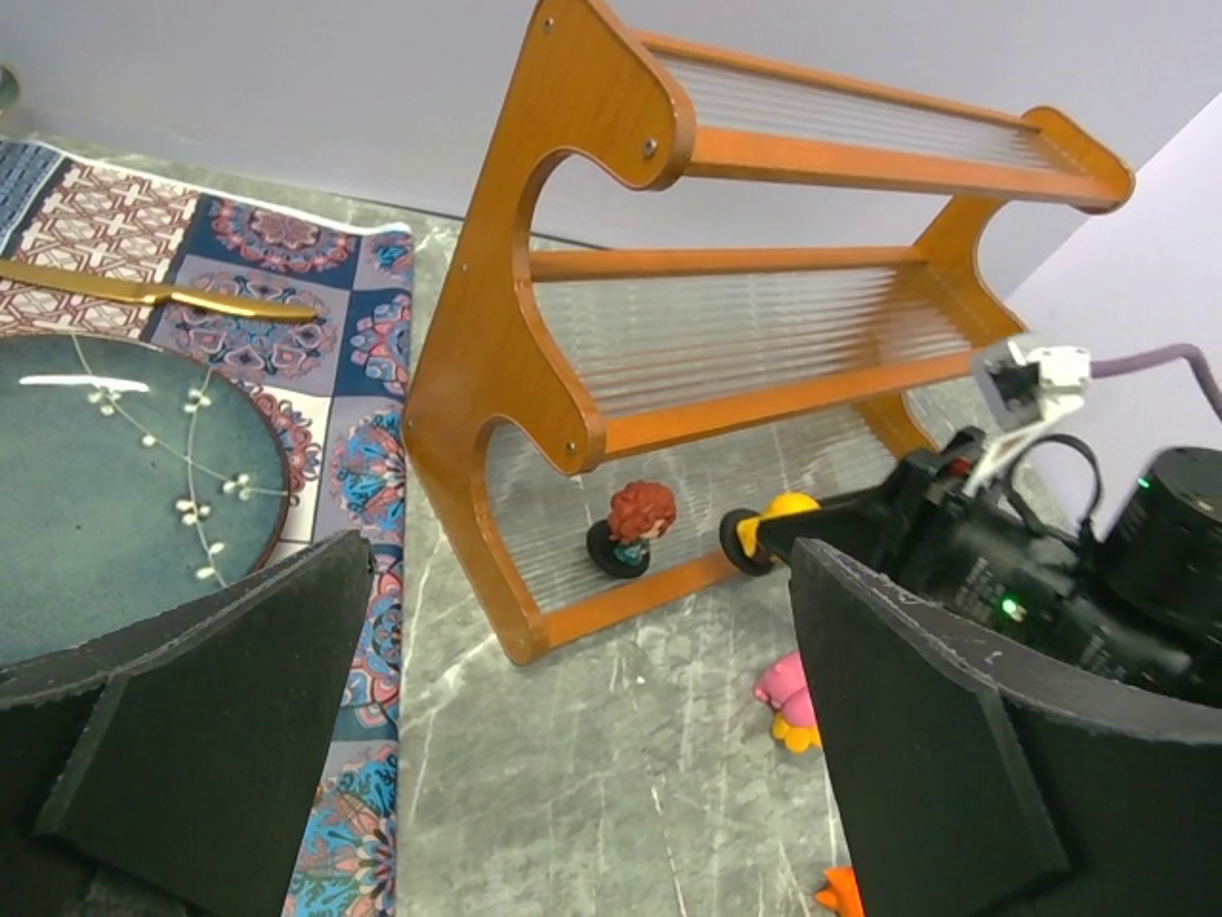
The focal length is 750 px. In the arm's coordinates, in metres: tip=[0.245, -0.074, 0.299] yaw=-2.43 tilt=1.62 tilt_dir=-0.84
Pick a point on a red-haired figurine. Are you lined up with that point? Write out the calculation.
Red-haired figurine: at (642, 507)
Going straight down, the gripper lands at: (347, 885)
Offset right in the picture ≈ 0.120 m
Offset up in the picture ≈ 0.212 m
Picture right, in the arm's axes = (cos(yaw), sin(yaw)) = (cos(-2.43), sin(-2.43)) = (-0.757, -0.653)
Picture up, in the arm's axes = (-sin(yaw), cos(yaw)) = (0.653, -0.757)
Move = offset right · picture right + offset up · picture up = 0.120 · (-0.757, -0.653) + 0.212 · (0.653, -0.757) = (0.048, -0.239) m
Target = tip + move = (0.245, -0.074) + (0.048, -0.239) = (0.293, -0.313) m
Distance to move = √(0.048² + (-0.239)²) = 0.244 m
Lined up (within 0.02 m)? 0.244 ≥ 0.02, so no
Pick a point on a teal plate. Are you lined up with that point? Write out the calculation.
Teal plate: at (142, 467)
Going straight down, the gripper lands at: (347, 885)
Offset right in the picture ≈ -0.163 m
Offset up in the picture ≈ 0.192 m
Picture right, in the arm's axes = (cos(yaw), sin(yaw)) = (cos(-2.43), sin(-2.43)) = (-0.757, -0.653)
Picture up, in the arm's axes = (-sin(yaw), cos(yaw)) = (0.653, -0.757)
Move = offset right · picture right + offset up · picture up = -0.163 · (-0.757, -0.653) + 0.192 · (0.653, -0.757) = (0.249, -0.039) m
Target = tip + move = (0.245, -0.074) + (0.249, -0.039) = (0.494, -0.113) m
Distance to move = √(0.249² + (-0.039)²) = 0.252 m
Lined up (within 0.02 m)? 0.252 ≥ 0.02, so no
